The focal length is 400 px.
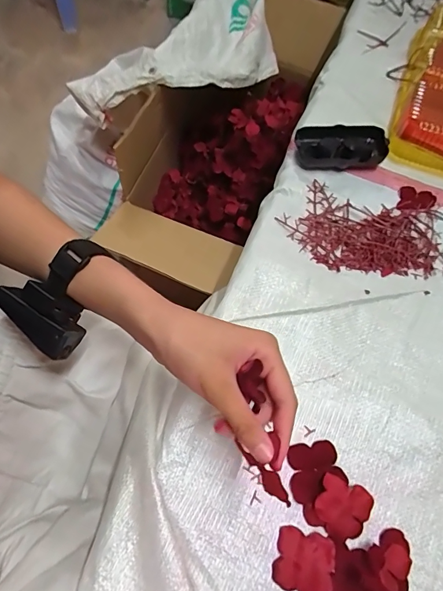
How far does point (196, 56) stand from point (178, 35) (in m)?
0.043

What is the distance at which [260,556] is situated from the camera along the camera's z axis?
0.329 meters

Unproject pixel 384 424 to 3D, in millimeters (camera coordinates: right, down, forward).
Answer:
(153, 121, 375)

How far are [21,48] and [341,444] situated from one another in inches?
66.57

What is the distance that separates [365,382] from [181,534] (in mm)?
217

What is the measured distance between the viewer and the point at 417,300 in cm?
43.1

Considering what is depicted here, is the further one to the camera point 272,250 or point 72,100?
point 72,100

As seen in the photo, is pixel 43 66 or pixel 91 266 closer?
pixel 91 266

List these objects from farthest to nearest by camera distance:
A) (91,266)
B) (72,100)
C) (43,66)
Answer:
(43,66) → (72,100) → (91,266)

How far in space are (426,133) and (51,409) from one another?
522 millimetres

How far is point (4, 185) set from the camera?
1.093ft

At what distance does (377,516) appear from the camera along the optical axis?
345mm

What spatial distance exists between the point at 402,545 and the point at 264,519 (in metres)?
0.116

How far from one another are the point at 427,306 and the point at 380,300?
0.052m

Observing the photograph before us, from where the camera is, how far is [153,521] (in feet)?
1.059

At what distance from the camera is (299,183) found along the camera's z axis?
1.564 ft

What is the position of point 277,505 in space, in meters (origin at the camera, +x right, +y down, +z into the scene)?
(0.048, 0.182, 0.345)

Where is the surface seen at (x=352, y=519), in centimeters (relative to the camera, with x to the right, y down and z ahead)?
(10.9, 18.6, 33.2)

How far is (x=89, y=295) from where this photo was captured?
29.7 cm

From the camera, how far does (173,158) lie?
900mm

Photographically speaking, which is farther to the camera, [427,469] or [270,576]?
[427,469]

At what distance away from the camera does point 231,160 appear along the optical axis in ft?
2.646

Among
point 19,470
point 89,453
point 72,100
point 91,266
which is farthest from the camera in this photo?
point 72,100
